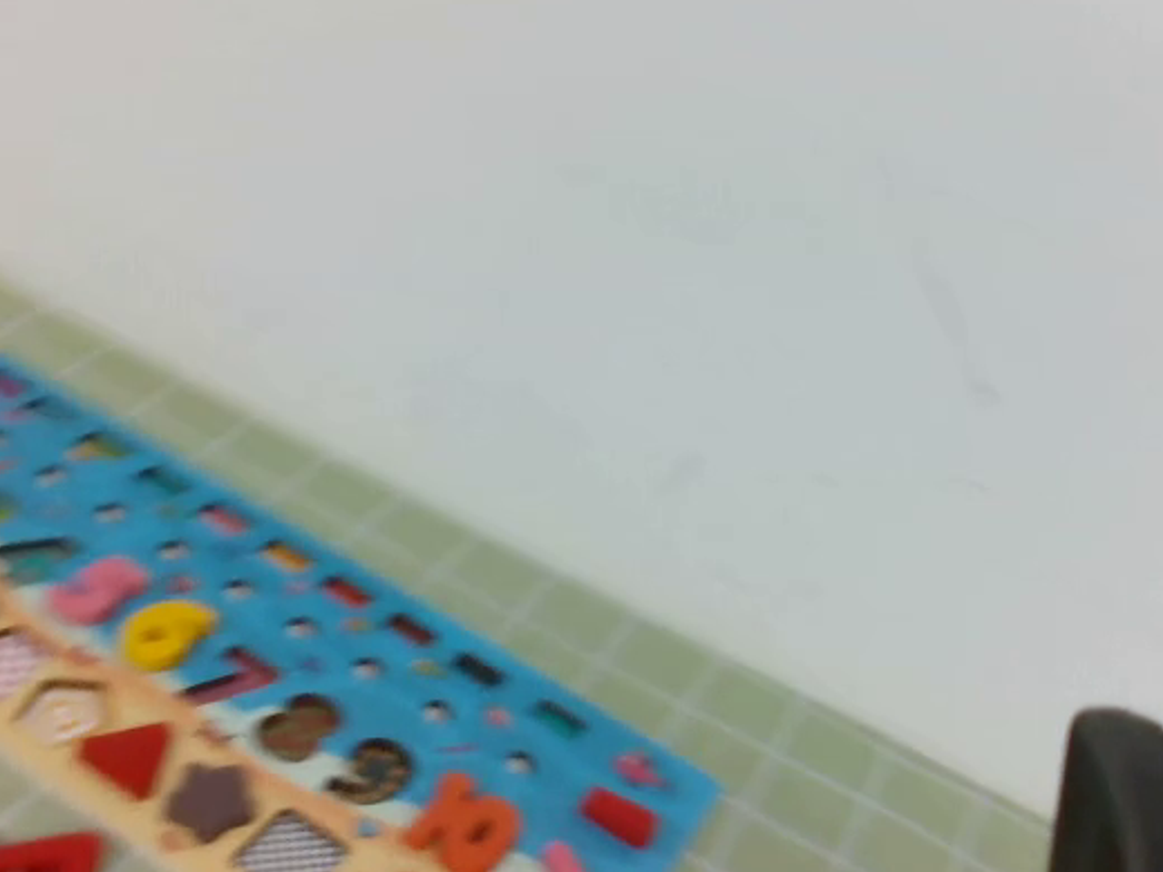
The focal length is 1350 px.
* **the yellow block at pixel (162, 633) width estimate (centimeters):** 4.1
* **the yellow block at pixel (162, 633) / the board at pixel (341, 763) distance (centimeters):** 10.4
